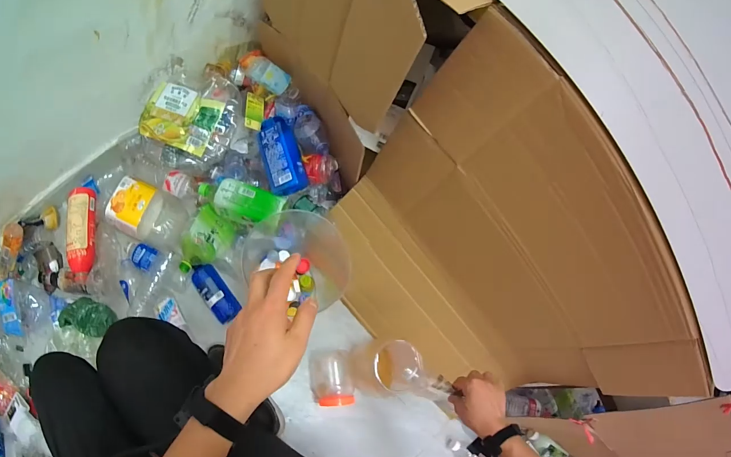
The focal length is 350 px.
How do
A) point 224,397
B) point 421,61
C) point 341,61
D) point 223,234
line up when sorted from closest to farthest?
point 224,397 < point 341,61 < point 421,61 < point 223,234

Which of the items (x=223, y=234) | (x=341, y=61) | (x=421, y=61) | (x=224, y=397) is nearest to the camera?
(x=224, y=397)

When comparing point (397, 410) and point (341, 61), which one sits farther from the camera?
point (397, 410)

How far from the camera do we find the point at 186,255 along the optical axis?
2.420 ft

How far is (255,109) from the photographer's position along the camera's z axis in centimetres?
80.8

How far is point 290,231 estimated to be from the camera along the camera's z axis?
33.80 inches

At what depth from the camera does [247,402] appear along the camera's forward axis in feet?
0.921

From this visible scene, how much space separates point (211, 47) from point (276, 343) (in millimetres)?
768

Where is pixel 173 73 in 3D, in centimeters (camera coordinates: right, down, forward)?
(-48.4, -40.0, 72.2)

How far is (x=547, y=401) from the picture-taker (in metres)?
0.951

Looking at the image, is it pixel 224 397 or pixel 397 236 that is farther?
pixel 397 236

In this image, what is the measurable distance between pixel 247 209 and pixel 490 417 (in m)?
0.616

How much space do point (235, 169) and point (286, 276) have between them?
1.691ft

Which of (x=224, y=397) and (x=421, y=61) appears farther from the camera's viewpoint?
(x=421, y=61)

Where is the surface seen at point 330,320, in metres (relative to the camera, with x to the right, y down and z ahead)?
(-0.095, 0.245, 0.923)

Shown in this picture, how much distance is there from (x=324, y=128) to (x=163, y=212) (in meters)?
0.437

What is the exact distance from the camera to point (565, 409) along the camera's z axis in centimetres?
93.9

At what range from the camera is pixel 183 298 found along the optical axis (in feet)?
2.575

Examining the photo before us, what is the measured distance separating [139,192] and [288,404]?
0.630m

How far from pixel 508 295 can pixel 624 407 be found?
408mm

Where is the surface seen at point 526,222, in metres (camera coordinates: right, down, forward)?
(0.262, -0.015, 0.531)

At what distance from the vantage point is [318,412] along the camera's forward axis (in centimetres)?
76.4

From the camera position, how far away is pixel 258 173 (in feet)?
2.746
